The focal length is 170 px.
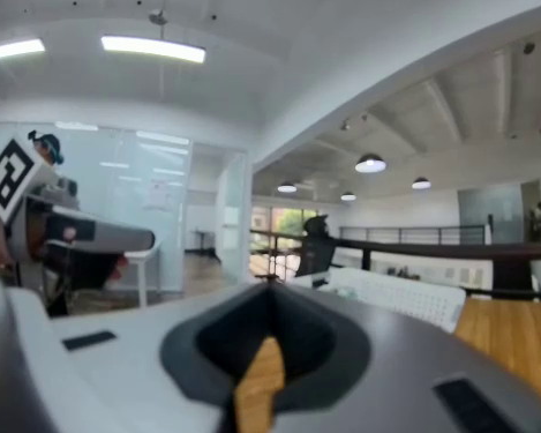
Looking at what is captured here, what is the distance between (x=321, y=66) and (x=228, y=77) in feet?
6.126

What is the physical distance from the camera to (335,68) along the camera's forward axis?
1.346 meters

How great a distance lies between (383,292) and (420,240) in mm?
7045

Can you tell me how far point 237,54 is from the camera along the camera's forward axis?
2037mm

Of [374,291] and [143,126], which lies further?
[143,126]

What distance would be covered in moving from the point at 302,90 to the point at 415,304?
2.382 meters

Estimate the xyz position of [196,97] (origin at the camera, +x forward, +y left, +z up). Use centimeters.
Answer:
(258.3, 136.5, 215.2)

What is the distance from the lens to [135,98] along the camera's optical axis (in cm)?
210.7

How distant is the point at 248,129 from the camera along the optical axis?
3038 millimetres

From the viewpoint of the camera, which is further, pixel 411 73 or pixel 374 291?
pixel 411 73

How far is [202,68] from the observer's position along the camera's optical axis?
7.399ft

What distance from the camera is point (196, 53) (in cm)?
133.2

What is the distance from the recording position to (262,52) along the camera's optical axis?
1.978 m

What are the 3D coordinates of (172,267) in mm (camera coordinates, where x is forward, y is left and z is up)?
(2459, 1518, -816)

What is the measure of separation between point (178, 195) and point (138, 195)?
2.021 feet

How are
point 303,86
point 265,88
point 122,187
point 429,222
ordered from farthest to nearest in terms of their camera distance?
point 429,222, point 265,88, point 122,187, point 303,86

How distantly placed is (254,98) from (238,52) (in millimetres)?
1132

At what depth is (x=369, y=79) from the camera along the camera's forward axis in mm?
1027

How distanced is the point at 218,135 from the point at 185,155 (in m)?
0.690

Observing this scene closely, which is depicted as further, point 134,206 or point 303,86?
point 134,206

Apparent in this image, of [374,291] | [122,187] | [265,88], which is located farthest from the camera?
[265,88]

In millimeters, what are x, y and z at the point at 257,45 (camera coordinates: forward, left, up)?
(1910, 194, 2594)

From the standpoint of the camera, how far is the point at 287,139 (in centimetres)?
212.7
